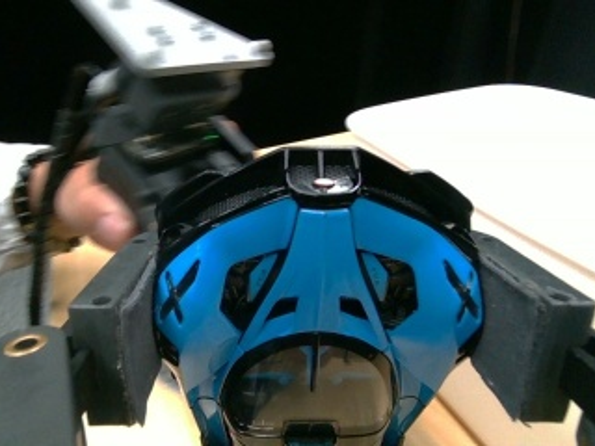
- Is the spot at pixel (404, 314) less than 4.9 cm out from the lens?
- no
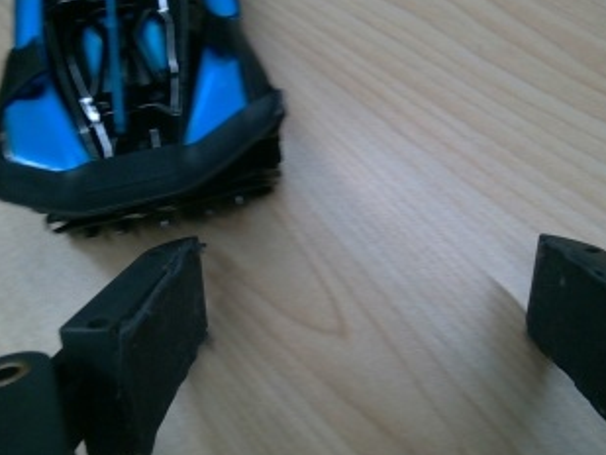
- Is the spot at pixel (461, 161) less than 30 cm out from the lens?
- yes
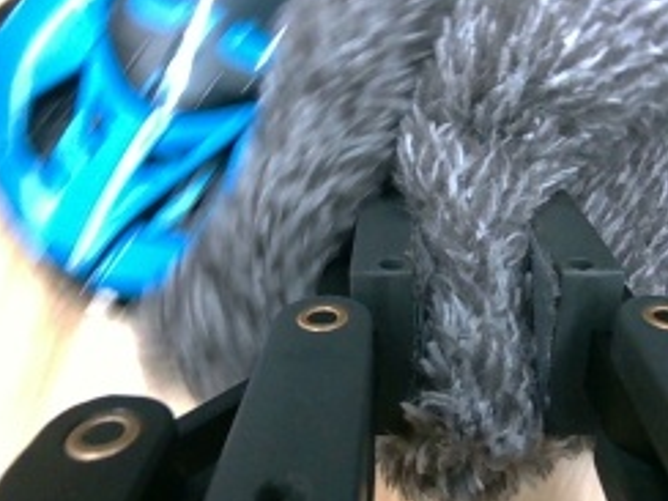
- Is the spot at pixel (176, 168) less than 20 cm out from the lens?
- yes
